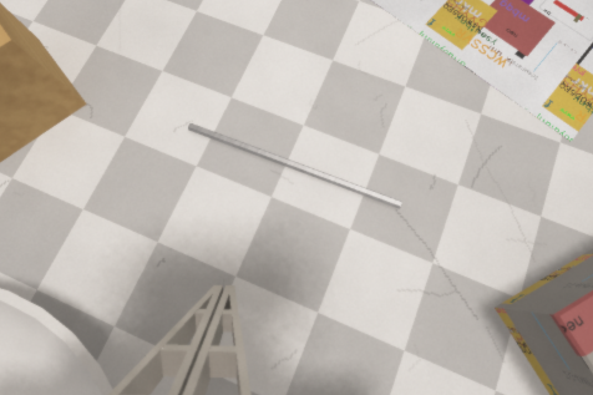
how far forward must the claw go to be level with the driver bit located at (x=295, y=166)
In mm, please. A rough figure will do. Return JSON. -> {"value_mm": 22}
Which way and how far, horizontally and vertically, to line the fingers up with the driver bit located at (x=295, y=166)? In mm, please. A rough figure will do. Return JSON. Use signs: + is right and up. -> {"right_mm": 24, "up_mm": 39}
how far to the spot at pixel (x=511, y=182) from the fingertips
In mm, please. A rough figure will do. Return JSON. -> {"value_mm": 111}
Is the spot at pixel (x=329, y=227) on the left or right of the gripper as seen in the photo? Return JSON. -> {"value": "right"}
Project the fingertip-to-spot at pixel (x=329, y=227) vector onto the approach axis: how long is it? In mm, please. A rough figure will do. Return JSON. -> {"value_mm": 13}
